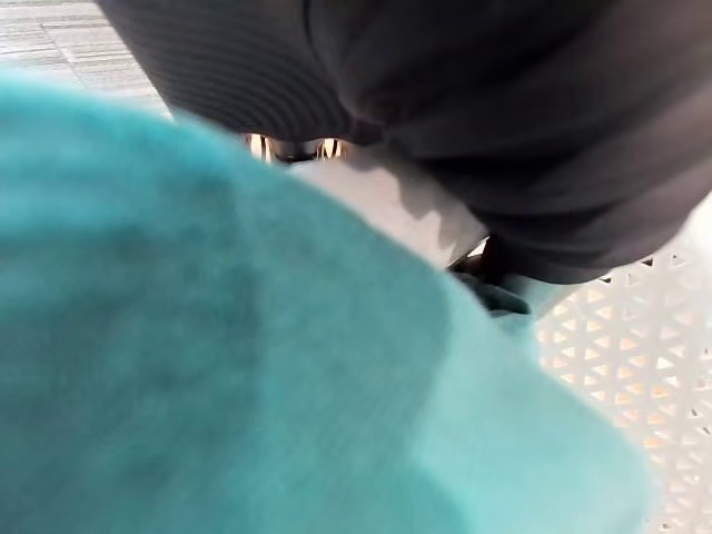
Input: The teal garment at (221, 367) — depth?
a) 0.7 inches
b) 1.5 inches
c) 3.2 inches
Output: b) 1.5 inches
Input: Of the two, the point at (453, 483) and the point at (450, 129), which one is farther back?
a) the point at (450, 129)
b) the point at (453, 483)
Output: a) the point at (450, 129)
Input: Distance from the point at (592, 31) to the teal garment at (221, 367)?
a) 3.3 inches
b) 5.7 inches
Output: a) 3.3 inches
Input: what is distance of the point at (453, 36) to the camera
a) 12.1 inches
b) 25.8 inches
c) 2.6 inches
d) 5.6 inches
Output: c) 2.6 inches
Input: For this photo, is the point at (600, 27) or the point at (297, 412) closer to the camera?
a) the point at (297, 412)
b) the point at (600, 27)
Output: a) the point at (297, 412)
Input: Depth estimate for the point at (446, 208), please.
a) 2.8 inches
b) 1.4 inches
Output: a) 2.8 inches
